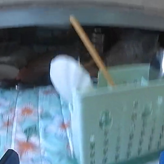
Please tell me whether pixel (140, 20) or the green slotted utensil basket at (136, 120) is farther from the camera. pixel (140, 20)
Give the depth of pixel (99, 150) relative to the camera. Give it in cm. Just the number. 23.7
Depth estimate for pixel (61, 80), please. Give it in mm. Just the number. 218
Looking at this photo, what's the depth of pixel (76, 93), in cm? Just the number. 20.1
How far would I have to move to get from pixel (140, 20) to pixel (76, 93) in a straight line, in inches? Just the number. 11.9
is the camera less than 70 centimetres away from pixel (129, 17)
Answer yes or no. yes
